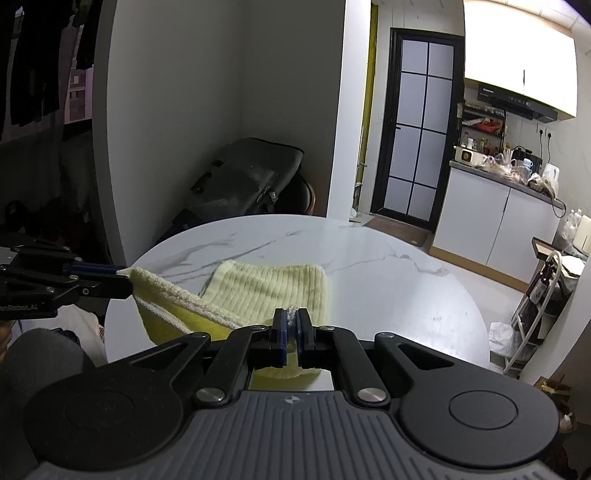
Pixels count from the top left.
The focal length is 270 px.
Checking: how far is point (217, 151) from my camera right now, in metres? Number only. 1.111
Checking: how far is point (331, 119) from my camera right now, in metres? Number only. 0.912
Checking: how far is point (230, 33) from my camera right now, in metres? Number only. 0.886
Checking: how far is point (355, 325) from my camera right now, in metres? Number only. 0.339
